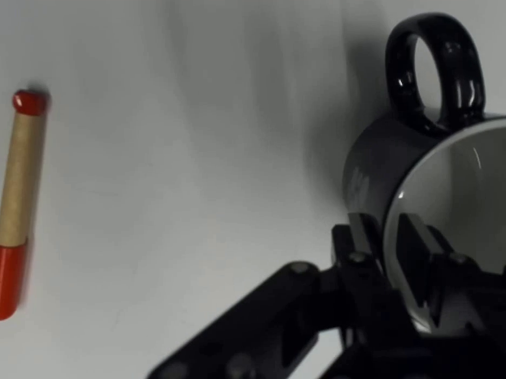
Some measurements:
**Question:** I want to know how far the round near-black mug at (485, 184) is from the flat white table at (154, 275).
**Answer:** Around 8.0 in, point to point.

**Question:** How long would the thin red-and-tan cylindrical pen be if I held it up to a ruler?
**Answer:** around 5.3 in

